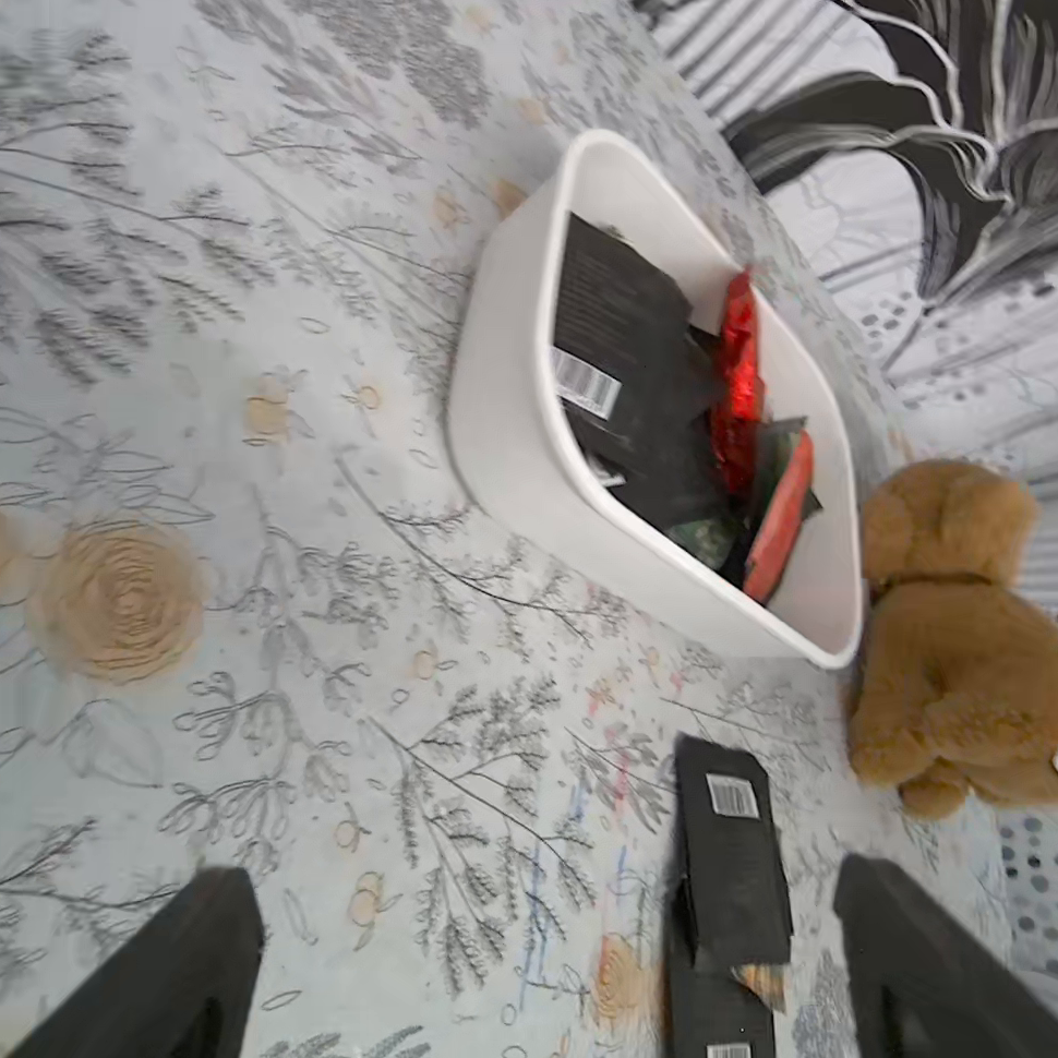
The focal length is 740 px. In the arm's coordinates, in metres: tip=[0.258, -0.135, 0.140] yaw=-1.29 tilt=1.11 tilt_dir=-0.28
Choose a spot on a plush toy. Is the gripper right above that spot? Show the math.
Plush toy: at (989, 711)
Going straight down, the gripper lands at: (133, 854)
Offset right in the picture ≈ 0.434 m
Offset up in the picture ≈ 0.058 m
Picture right, in the arm's axes = (cos(yaw), sin(yaw)) = (cos(-1.29), sin(-1.29)) = (0.277, -0.961)
Picture up, in the arm's axes = (-sin(yaw), cos(yaw)) = (0.961, 0.277)
Move = offset right × picture right + offset up × picture up = 0.434 × (0.277, -0.961) + 0.058 × (0.961, 0.277) = (0.176, -0.401) m
New position = tip + move = (0.258, -0.135) + (0.176, -0.401) = (0.434, -0.536) m
Length of the move = √(0.176² + (-0.401)²) = 0.438 m
Lined up (within 0.02 m)? 0.438 ≥ 0.02, so no
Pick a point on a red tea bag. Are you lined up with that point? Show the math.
Red tea bag: at (734, 416)
Going straight down, the gripper lands at: (133, 854)
Offset right in the picture ≈ 0.204 m
Offset up in the picture ≈ 0.164 m
Picture right, in the arm's axes = (cos(yaw), sin(yaw)) = (cos(-1.29), sin(-1.29)) = (0.277, -0.961)
Picture up, in the arm's axes = (-sin(yaw), cos(yaw)) = (0.961, 0.277)
Move = offset right × picture right + offset up × picture up = 0.204 × (0.277, -0.961) + 0.164 × (0.961, 0.277) = (0.214, -0.151) m
New position = tip + move = (0.258, -0.135) + (0.214, -0.151) = (0.472, -0.286) m
Length of the move = √(0.214² + (-0.151)²) = 0.262 m
Lined up (within 0.02 m)? 0.262 ≥ 0.02, so no
